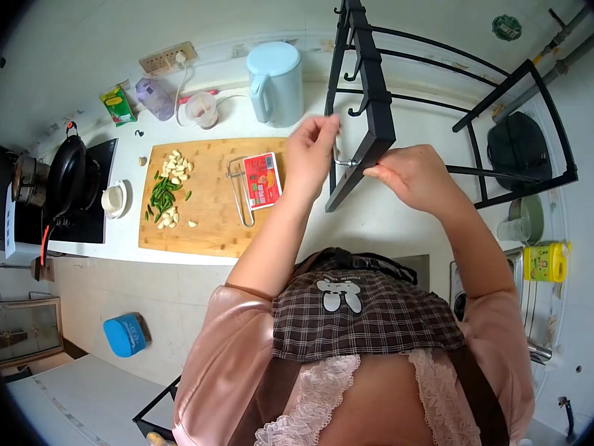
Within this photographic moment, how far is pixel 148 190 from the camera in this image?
0.63 metres

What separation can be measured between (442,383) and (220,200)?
0.63 m

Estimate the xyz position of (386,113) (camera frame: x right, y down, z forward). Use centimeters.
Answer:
(8.5, -10.4, 18.7)

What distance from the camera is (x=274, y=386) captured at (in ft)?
0.55

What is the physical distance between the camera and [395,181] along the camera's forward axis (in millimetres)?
255

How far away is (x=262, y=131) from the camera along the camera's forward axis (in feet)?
2.12

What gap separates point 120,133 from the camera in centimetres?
67.9

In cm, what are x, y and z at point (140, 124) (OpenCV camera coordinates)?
(-61.7, -37.0, 67.4)

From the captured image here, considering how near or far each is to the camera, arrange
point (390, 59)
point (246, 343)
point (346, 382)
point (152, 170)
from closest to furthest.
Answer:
point (346, 382)
point (246, 343)
point (390, 59)
point (152, 170)

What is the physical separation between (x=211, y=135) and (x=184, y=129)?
0.397 ft

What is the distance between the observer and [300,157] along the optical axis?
0.28 m

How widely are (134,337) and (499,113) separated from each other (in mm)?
2358

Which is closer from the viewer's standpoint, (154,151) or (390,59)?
(390,59)

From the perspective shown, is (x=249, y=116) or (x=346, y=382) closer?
(x=346, y=382)

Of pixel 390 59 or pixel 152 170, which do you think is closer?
pixel 390 59

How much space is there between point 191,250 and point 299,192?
18.32 inches

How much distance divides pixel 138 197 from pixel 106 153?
0.892 ft

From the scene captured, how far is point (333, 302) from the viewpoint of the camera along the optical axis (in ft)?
0.89

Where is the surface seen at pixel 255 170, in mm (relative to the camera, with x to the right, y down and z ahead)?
(-110, -136, 583)

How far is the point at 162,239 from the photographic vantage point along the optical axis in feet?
2.01

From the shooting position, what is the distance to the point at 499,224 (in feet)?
1.98

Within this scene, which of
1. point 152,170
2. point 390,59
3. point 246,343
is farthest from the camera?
point 152,170

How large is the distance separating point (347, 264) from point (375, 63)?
1.067ft
